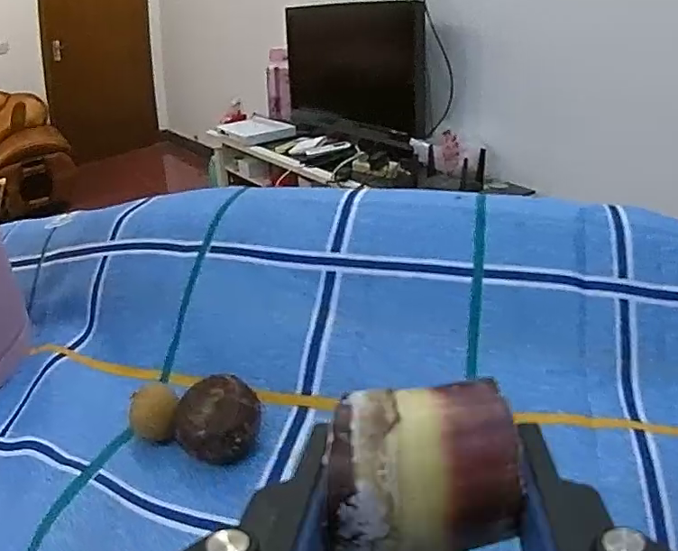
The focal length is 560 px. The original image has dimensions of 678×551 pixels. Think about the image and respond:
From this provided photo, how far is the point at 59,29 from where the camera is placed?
349.7 cm

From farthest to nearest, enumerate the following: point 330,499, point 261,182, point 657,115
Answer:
point 261,182, point 657,115, point 330,499

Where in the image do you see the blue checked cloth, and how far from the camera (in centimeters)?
(532, 316), 26.5 centimeters

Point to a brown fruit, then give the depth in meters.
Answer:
[218, 417], 0.223 meters

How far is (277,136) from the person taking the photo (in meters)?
2.153

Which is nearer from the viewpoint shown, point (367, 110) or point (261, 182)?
point (367, 110)

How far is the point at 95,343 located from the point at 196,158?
11.929 feet

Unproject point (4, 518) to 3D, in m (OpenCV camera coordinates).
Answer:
(-0.148, 0.099, 0.188)

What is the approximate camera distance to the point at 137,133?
4167 millimetres

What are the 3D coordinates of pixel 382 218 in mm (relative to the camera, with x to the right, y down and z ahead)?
(25, -32, 312)

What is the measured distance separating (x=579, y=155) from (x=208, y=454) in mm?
1394

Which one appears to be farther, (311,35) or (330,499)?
(311,35)

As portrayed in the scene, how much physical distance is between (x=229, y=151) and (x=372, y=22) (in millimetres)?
952

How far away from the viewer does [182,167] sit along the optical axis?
11.925 ft

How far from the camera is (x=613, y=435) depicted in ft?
0.707

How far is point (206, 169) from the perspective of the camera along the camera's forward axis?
3.533m

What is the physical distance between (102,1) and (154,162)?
1.401 m

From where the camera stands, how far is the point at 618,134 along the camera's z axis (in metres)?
1.239

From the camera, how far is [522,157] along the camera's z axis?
1.527m
